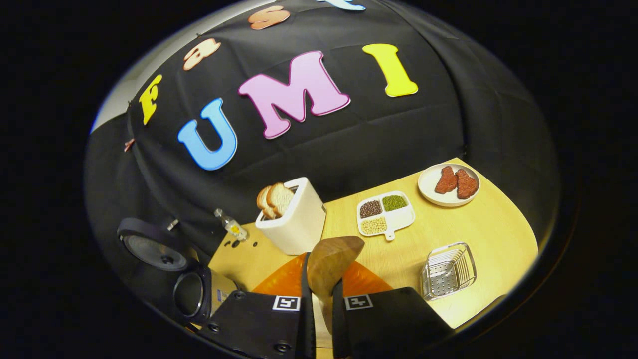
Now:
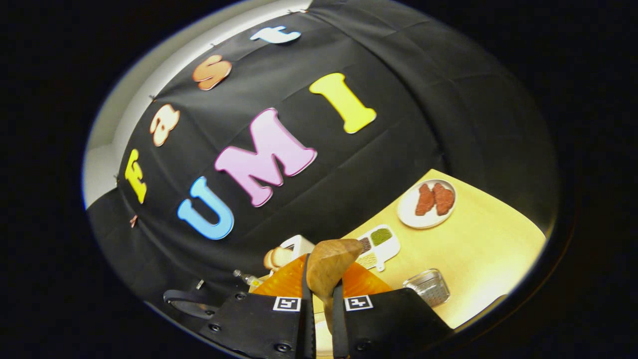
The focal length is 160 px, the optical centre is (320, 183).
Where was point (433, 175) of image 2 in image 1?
[458, 162]
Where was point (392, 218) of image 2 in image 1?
[410, 188]
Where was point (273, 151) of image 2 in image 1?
[306, 86]
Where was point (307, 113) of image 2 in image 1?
[355, 65]
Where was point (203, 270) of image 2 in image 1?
[181, 207]
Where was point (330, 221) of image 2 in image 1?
[338, 177]
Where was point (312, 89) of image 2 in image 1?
[364, 48]
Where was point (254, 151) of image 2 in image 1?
[286, 83]
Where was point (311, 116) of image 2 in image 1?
[357, 69]
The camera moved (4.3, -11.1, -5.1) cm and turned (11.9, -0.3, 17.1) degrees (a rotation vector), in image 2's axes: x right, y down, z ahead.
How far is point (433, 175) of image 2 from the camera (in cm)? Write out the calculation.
In image 1: (458, 162)
Lens distortion: too large to triangulate
Estimated depth ≈ 50.7 cm
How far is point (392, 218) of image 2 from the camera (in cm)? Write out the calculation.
In image 1: (410, 188)
Lens distortion: too large to triangulate
Estimated depth ≈ 50.3 cm
